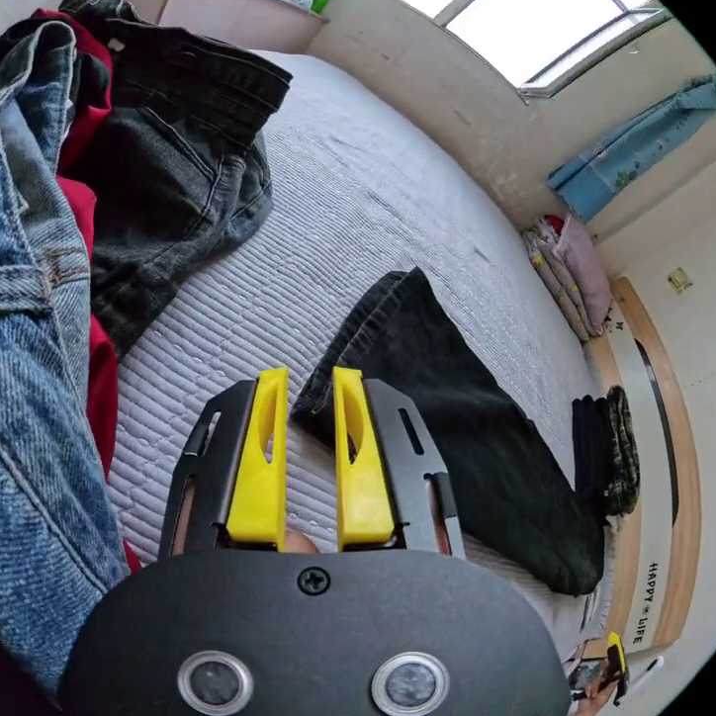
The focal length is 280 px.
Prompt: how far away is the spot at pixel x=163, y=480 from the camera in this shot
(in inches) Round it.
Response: 6 in

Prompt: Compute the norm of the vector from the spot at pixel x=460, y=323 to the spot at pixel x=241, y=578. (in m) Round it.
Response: 0.57 m

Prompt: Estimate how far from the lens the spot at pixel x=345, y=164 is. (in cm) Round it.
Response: 55 cm

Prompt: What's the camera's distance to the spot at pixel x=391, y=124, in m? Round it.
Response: 1.10 m

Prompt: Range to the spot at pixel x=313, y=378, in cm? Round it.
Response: 28 cm

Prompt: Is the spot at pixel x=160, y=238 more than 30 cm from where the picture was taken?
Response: no

